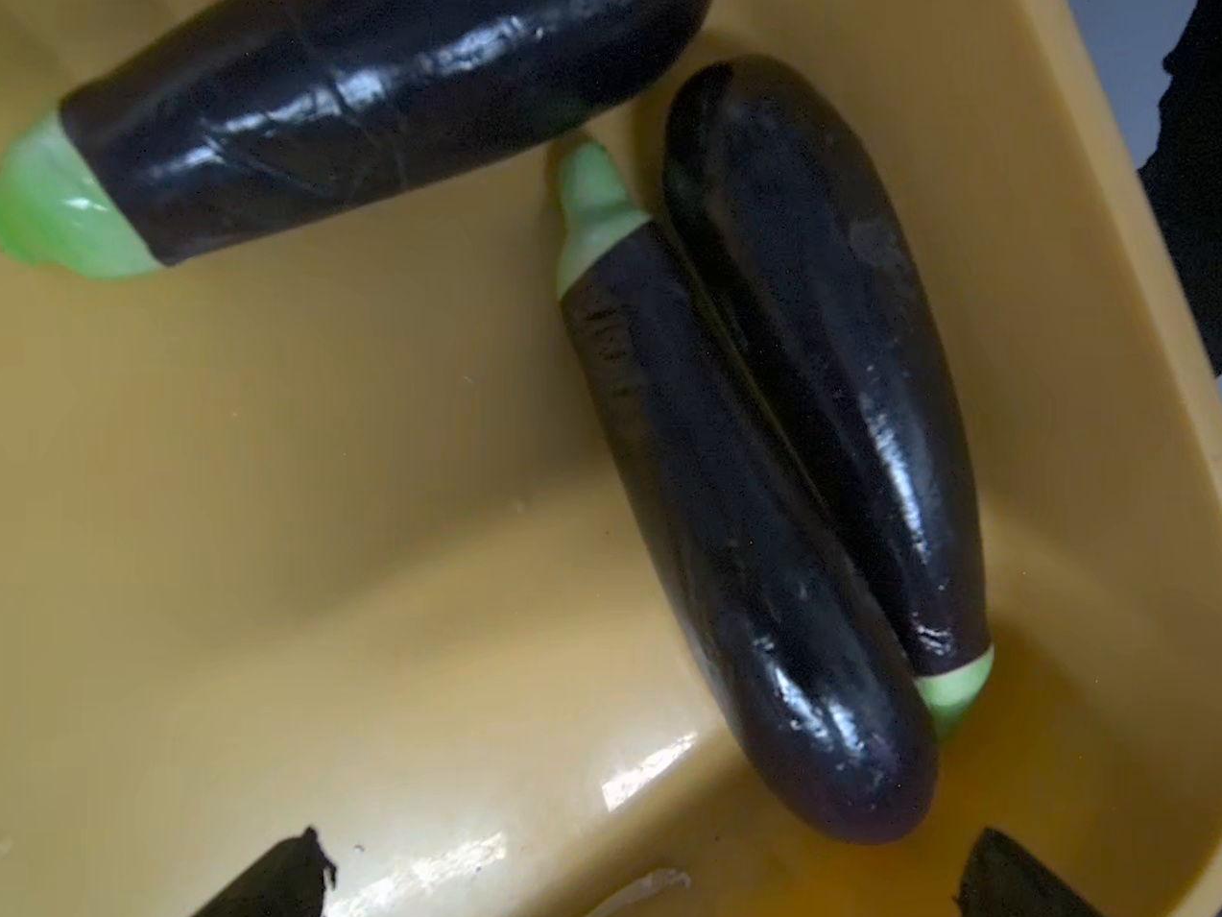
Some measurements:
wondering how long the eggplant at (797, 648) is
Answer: 15.7 centimeters
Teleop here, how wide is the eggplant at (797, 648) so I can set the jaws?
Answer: 3.5 centimeters
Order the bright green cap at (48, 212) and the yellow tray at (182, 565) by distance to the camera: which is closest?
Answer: The bright green cap
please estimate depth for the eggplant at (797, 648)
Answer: 13.1 centimeters
